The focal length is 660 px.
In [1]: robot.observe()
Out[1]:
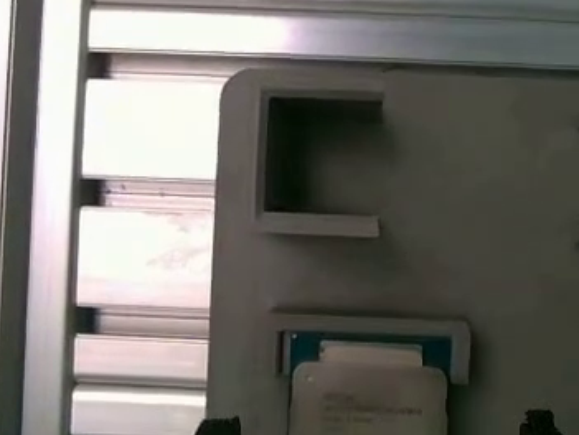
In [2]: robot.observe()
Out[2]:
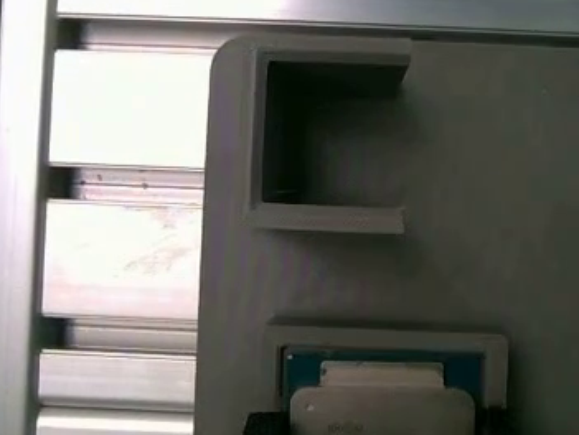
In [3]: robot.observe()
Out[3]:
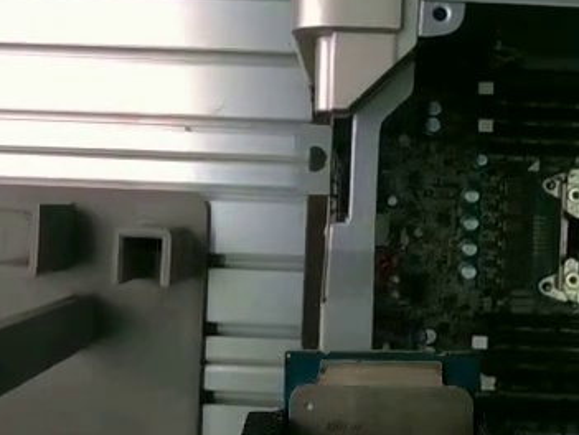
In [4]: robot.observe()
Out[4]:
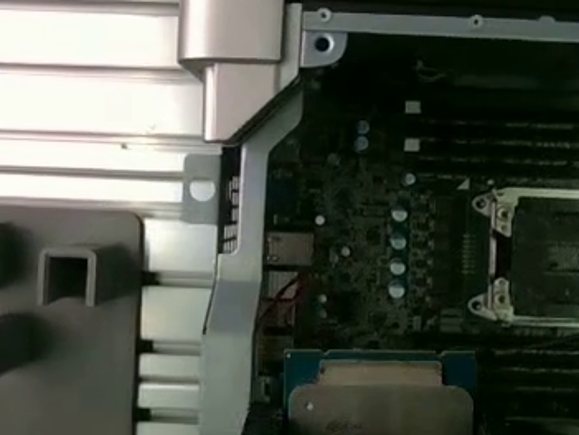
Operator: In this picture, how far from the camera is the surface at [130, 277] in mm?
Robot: 388 millimeters.
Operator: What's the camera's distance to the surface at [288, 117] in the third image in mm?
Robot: 384 millimeters.
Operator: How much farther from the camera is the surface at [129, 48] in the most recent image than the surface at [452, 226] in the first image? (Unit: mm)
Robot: 198 millimeters.
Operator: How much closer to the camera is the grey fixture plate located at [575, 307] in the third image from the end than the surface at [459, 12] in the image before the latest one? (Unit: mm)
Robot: 48 millimeters.
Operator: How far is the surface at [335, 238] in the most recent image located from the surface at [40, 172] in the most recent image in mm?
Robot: 180 millimeters.
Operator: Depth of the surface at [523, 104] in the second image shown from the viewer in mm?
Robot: 162 millimeters.
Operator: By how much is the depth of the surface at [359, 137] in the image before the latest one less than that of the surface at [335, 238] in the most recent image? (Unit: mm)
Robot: 134 millimeters.
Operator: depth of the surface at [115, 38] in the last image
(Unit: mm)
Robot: 391 millimeters.
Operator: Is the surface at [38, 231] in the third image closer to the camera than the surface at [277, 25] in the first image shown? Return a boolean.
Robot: False
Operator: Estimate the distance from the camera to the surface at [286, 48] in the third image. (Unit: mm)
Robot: 383 millimeters.
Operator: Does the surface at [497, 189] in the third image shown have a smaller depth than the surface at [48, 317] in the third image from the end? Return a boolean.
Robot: False
